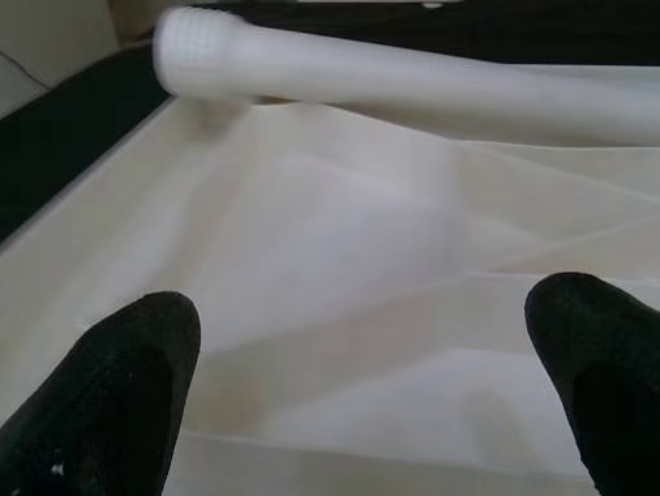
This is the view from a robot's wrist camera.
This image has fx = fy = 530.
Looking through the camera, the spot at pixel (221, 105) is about 307mm away.
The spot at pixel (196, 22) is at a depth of 286mm.
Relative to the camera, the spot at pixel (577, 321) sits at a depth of 85mm.
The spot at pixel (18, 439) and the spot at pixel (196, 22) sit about 271mm from each other.
